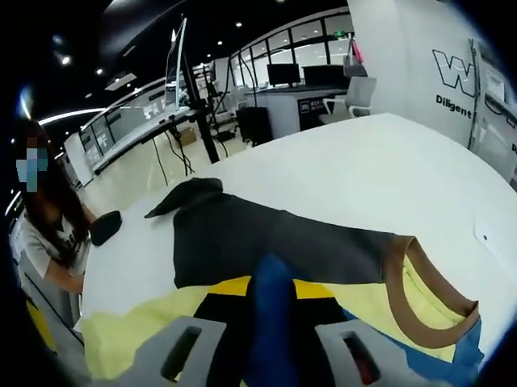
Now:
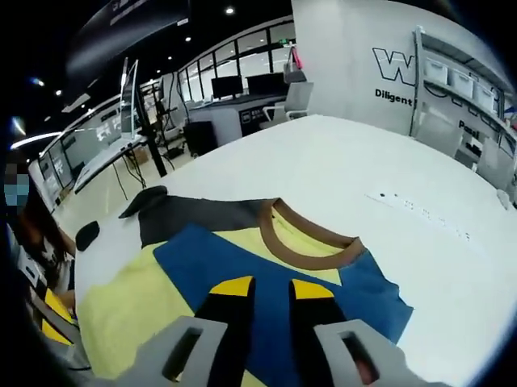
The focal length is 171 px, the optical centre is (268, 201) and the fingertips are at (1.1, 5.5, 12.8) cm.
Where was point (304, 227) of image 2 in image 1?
[433, 284]
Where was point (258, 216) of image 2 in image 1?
[383, 264]
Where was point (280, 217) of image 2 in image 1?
[410, 266]
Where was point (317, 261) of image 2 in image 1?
[442, 336]
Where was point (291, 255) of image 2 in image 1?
[420, 330]
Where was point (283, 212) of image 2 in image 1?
[414, 258]
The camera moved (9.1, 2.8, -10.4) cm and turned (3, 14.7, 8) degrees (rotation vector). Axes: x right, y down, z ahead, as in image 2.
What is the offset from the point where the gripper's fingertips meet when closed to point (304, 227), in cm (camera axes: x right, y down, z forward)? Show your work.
Same point in image 1: (433, 284)
Lens distortion: too large to triangulate
Depth by eye ≈ 21.9 cm
Right of the camera = (x - centre x) · depth / focal length = (304 - 268) · 21.9 / 171 = 4.6 cm
Down from the camera = (y - centre y) · depth / focal length = (227 - 201) · 21.9 / 171 = 3.3 cm
From the fingertips = (right, down, depth) - fingertips = (4.6, 3.3, 21.9) - (1.1, 5.5, 12.8) = (3.5, -2.2, 9.1) cm
Is that point where the fingertips would close? no
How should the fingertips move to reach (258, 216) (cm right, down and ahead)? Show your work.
Same point in image 1: (383, 264)
Lens distortion: too large to triangulate
Depth by eye ≈ 24.6 cm
Right of the camera = (x - centre x) · depth / focal length = (258 - 268) · 24.6 / 171 = -1.4 cm
Down from the camera = (y - centre y) · depth / focal length = (216 - 201) · 24.6 / 171 = 2.2 cm
From the fingertips = (right, down, depth) - fingertips = (-1.4, 2.2, 24.6) - (1.1, 5.5, 12.8) = (-2.5, -3.3, 11.8) cm
Is that point where the fingertips would close? no
